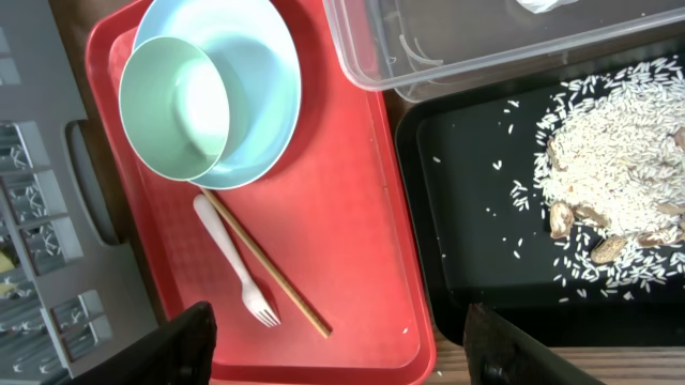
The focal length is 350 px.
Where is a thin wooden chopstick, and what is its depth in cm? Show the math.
Pixel: (262, 258)
Edge pixels: (203, 188), (328, 335)
Apparent span = sqrt((328 - 203)^2 + (335 - 188)^2) = 193 px
Physical span: about 19.2 cm
Distance from the camera = focal length * physical span / apparent span = 350 * 19.2 / 193 = 34.8 cm
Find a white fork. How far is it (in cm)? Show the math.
Pixel: (255, 303)
Edge pixels: (195, 198), (270, 326)
Apparent span = sqrt((270 - 195)^2 + (326 - 198)^2) = 148 px
Physical span: about 15.5 cm
Distance from the camera = focal length * physical span / apparent span = 350 * 15.5 / 148 = 36.7 cm
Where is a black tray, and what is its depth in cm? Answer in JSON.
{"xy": [453, 128], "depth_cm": 26.6}
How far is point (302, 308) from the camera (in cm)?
34.2
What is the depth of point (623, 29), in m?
0.14
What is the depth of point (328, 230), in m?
0.32
